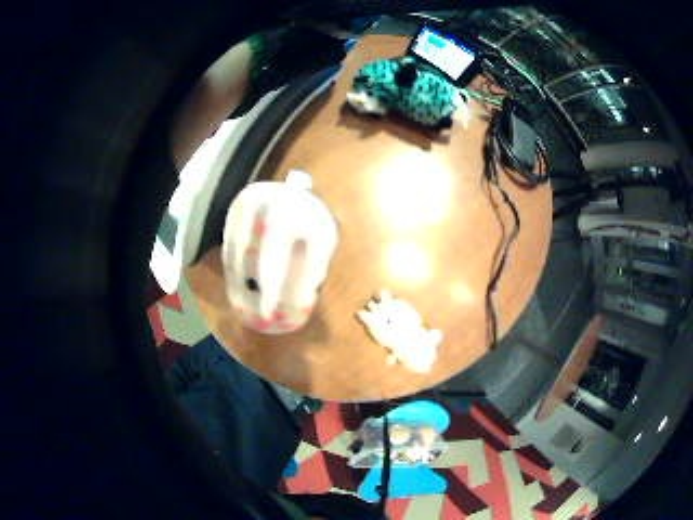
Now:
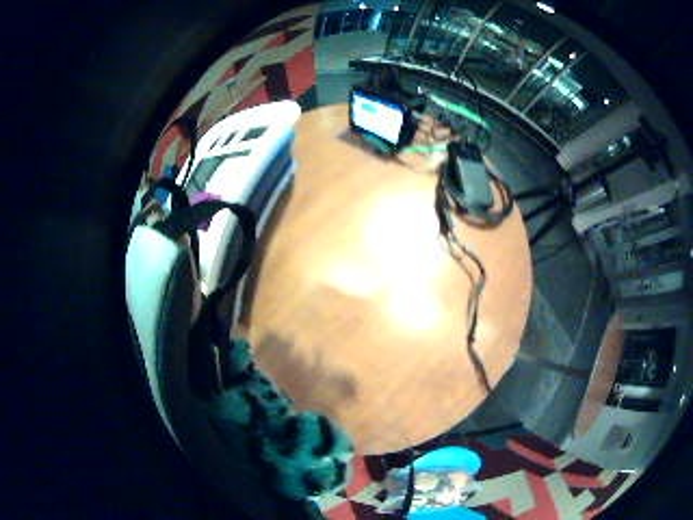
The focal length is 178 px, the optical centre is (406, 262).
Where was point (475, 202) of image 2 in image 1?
[521, 158]
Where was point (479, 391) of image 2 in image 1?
[484, 343]
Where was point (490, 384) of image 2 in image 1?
[497, 338]
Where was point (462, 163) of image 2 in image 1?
[515, 119]
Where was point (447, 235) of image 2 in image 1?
[490, 177]
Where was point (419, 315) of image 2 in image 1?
[450, 249]
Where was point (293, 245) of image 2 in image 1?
[323, 150]
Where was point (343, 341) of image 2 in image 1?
[365, 264]
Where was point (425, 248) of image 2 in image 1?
[467, 184]
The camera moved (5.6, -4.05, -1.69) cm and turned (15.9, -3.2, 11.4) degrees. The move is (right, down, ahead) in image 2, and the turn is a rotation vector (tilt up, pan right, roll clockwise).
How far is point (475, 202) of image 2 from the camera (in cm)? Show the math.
Match in image 1: (521, 158)
Lens distortion: too large to triangulate
Estimated depth ≈ 27.1 cm
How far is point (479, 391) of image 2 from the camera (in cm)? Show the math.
Match in image 1: (484, 343)
Lens distortion: too large to triangulate
Estimated depth ≈ 23.0 cm
